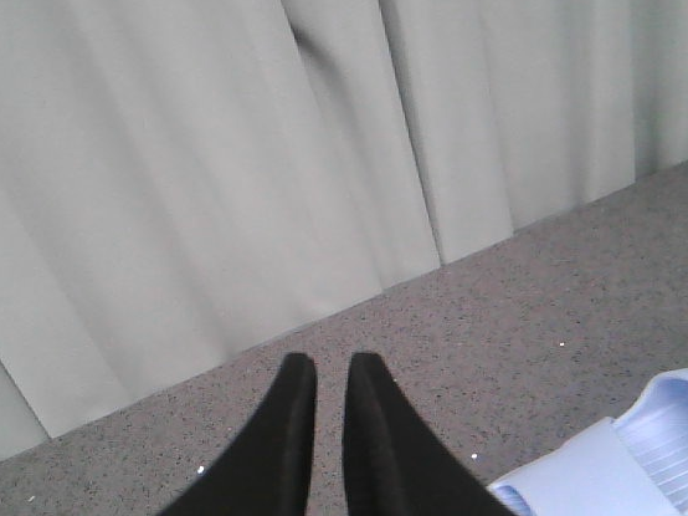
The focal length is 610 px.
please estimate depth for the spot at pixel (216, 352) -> 63.6 centimetres
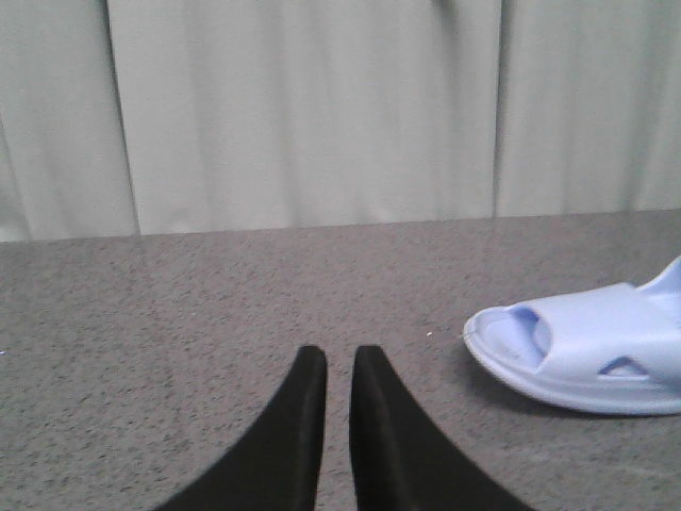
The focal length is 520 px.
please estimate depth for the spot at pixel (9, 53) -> 51.7 centimetres
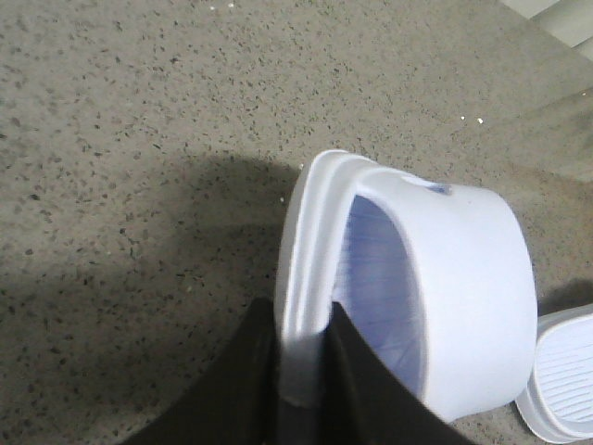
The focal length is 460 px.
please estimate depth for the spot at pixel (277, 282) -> 11.4 centimetres
